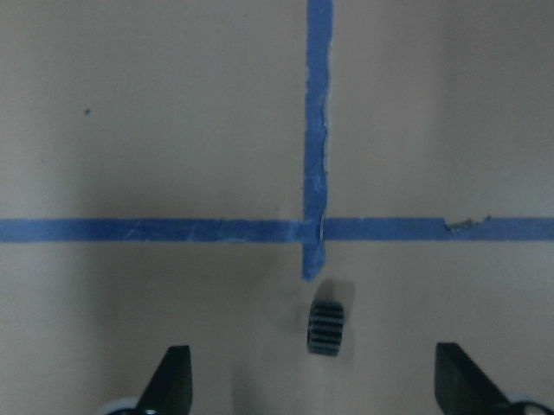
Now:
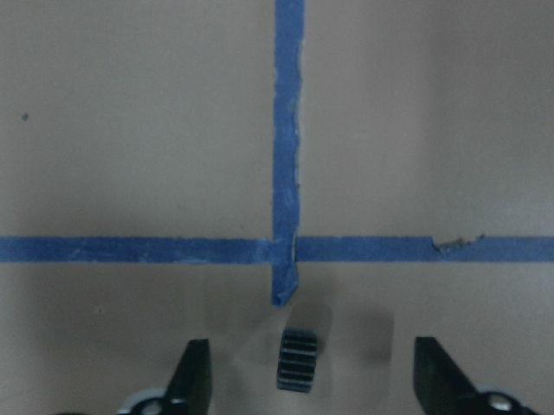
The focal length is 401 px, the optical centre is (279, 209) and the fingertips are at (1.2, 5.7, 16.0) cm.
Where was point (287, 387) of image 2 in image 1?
[318, 351]
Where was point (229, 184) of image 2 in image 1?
[266, 171]
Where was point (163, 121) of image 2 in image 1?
[208, 115]
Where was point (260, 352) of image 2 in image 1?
[292, 321]
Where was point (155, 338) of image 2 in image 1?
[200, 309]
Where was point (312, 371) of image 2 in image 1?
[339, 336]
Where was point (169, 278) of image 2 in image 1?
[212, 255]
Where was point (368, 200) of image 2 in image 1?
[387, 185]
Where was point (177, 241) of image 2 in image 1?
[220, 222]
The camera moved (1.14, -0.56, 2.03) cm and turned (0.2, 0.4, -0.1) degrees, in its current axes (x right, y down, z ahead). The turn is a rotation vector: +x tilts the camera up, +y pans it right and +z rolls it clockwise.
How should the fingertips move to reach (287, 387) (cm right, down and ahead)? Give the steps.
In image 1: (318, 351)
Lens distortion: small
Without the rotation = (318, 351) rotated by (-0.2, -0.4, 0.1) degrees = (315, 353)
Disparity in y = 353 - 387 = -34 px
Pixels from centre = 353 - 209 = 144 px
Depth = (focal length * move down - pixels from centre * move ahead) / disparity = (401 * (-0.56) - 144 * 2.03) / (-34) = (-224.56 - 292.32) / (-34) = -516.88 / (-34) = 15.2 cm
Right of the camera = (x - centre x) * depth / focal length = (287 - 279) * 15.2 / 401 = 0.3 cm
Down from the camera = (y - centre y) * depth / focal length = (387 - 209) * 15.2 / 401 = 6.7 cm
Offset = (right, down, depth) - fingertips = (0.3, 6.7, 15.2) - (1.2, 5.7, 16.0) = (-0.9, 1.0, -0.8) cm
Between the fingers? yes
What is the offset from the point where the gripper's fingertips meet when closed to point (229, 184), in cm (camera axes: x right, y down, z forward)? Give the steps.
In image 1: (266, 171)
Lens distortion: small
Without the rotation = (266, 171) rotated by (-0.2, -0.4, 0.1) degrees = (263, 172)
Disparity in x = 263 - 229 = 34 px
Pixels from centre = 263 - 279 = -16 px
Depth = (focal length * move right - pixels from centre * move ahead) / disparity = (401 * 1.14 - (-16) * 2.03) / 34 = (457.14 - (-32.48)) / 34 = 489.62 / 34 = 14.4 cm
Right of the camera = (x - centre x) * depth / focal length = (229 - 279) * 14.4 / 401 = -1.8 cm
Down from the camera = (y - centre y) * depth / focal length = (184 - 209) * 14.4 / 401 = -0.9 cm
Offset = (right, down, depth) - fingertips = (-1.8, -0.9, 14.4) - (1.2, 5.7, 16.0) = (-3.0, -6.6, -1.6) cm
Between the fingers? no
